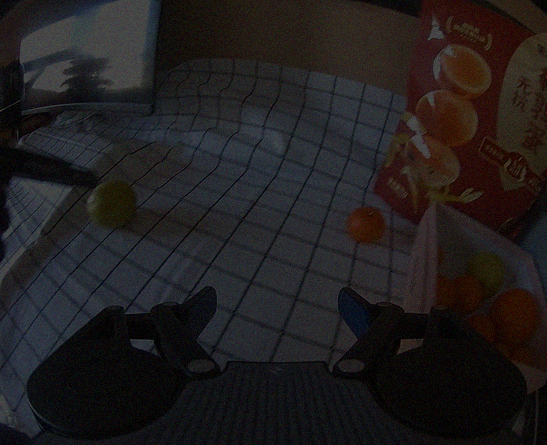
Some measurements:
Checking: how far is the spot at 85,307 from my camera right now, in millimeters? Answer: 197
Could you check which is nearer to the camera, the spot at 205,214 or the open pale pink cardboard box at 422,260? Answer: open pale pink cardboard box at 422,260
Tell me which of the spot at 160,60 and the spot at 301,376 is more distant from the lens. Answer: spot at 160,60
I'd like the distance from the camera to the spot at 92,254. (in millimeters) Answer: 245
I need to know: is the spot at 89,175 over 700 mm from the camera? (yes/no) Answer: No.
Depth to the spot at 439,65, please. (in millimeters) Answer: 219
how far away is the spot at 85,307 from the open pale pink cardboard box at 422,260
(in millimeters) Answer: 350
